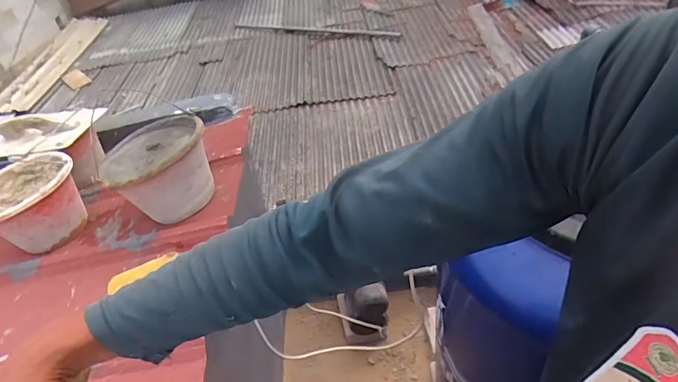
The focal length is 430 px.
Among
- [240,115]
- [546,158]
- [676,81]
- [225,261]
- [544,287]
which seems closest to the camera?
[676,81]

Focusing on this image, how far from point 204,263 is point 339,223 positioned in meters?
0.115

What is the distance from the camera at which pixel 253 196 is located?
1469 mm

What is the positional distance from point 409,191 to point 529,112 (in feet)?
0.303

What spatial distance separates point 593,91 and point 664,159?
0.165ft

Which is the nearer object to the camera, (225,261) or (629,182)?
(629,182)

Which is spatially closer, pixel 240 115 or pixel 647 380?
pixel 647 380

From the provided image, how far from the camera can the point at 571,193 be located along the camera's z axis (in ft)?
0.921

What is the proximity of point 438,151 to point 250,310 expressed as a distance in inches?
8.02

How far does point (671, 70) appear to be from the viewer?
9.17 inches

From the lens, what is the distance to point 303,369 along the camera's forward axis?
58.33 inches

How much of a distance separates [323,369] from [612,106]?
1432mm

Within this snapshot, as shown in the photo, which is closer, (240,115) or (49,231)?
(49,231)

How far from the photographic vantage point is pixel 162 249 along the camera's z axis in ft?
2.770

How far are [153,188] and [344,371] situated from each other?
1.006 metres

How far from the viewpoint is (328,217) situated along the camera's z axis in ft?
1.140

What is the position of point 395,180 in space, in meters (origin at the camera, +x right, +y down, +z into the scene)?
(0.041, -0.008, 0.326)

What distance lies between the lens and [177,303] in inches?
13.08

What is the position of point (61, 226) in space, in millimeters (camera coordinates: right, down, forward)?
(-644, 83, 952)

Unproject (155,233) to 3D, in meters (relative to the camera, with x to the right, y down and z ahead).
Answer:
(-0.388, 0.089, 0.882)

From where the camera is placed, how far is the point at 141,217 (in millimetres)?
986

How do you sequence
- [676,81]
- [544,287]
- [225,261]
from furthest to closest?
1. [544,287]
2. [225,261]
3. [676,81]

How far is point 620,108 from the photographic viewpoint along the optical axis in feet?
0.799
